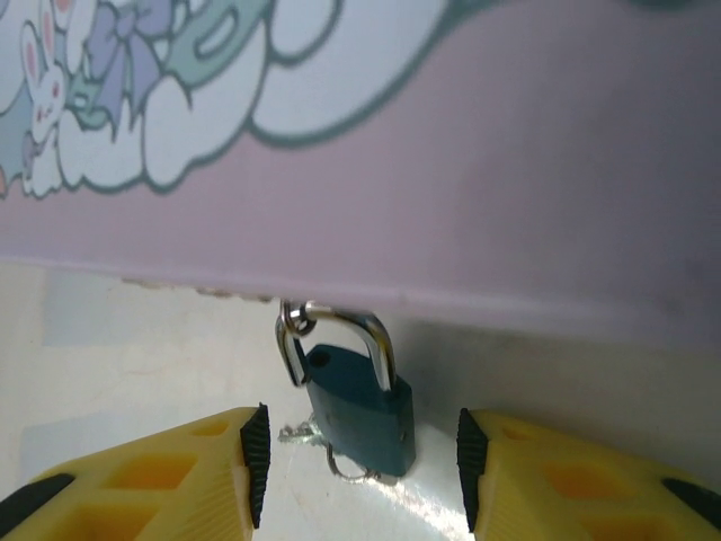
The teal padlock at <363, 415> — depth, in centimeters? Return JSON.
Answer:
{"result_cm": 9}
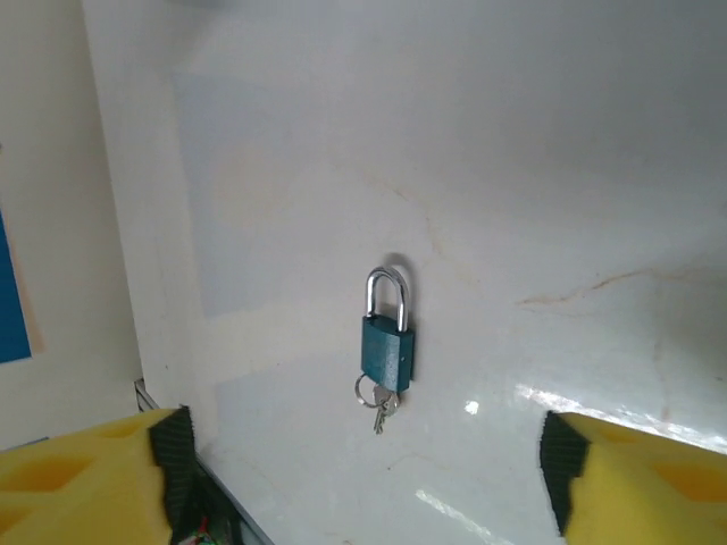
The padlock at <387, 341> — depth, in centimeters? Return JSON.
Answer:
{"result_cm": 17}
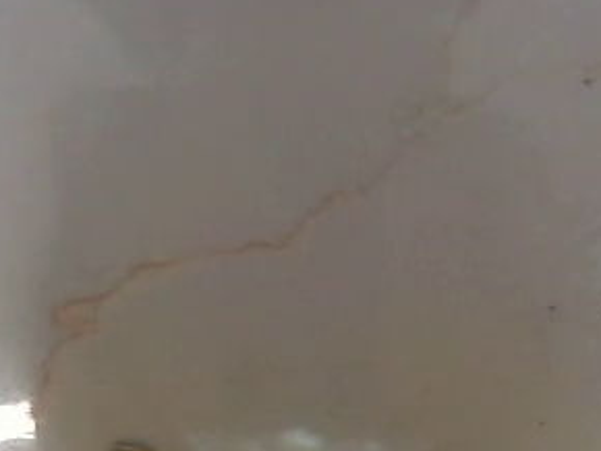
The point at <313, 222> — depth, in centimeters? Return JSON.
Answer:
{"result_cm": 7}
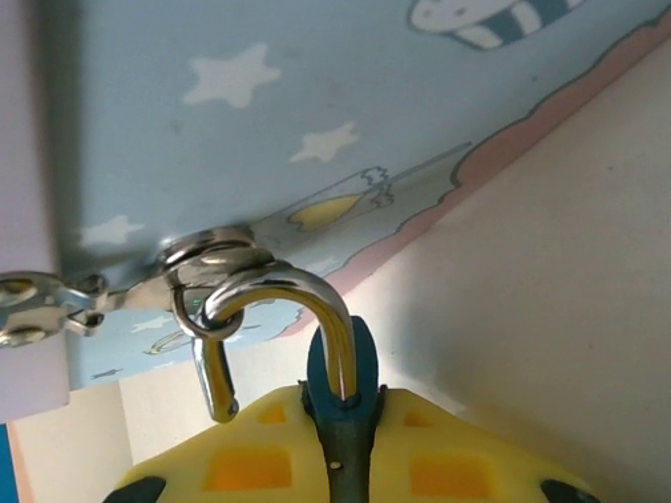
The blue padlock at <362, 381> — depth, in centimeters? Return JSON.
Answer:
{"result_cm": 8}
